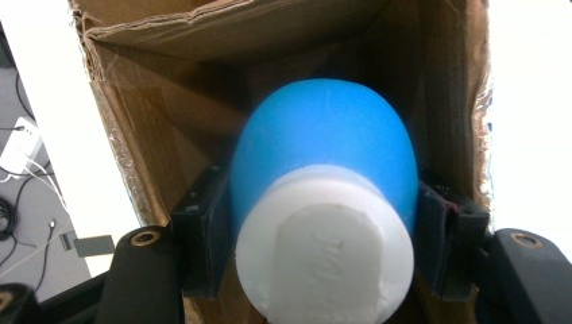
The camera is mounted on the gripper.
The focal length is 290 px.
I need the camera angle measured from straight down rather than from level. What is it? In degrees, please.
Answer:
17 degrees
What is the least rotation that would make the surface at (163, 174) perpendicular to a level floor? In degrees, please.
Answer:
5 degrees
